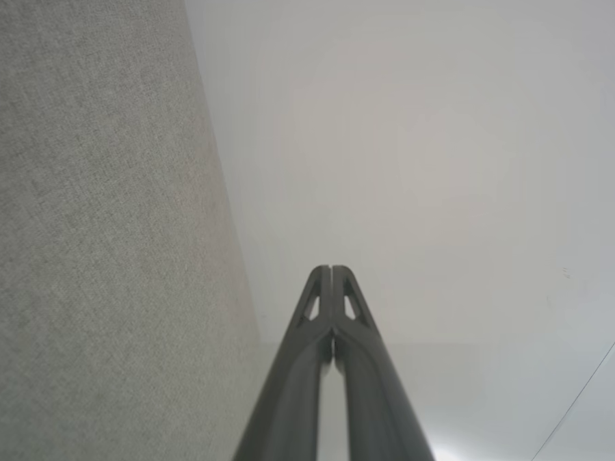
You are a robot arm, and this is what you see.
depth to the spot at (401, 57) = 44.5 centimeters
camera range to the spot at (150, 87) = 23.9 centimeters
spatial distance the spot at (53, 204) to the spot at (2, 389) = 7.9 centimeters
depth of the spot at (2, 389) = 13.8 centimeters
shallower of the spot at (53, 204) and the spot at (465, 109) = the spot at (53, 204)
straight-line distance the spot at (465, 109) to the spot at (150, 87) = 41.9 centimeters
